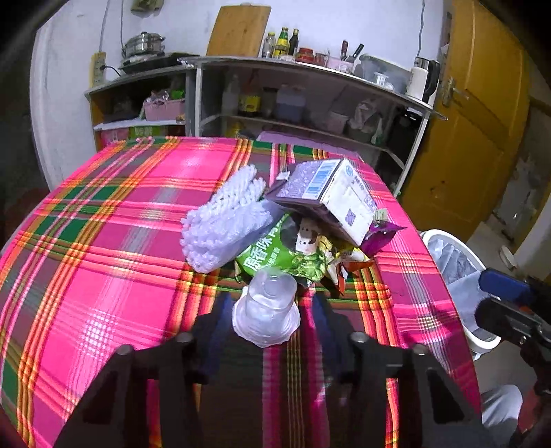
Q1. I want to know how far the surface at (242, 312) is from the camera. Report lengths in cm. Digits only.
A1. 11.5

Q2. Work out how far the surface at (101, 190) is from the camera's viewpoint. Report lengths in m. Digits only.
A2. 0.219

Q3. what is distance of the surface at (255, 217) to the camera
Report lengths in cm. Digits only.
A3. 15.0

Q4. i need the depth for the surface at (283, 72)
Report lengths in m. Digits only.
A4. 0.874

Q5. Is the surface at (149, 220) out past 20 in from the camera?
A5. no

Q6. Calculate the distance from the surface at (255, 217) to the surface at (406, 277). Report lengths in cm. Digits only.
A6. 16.1

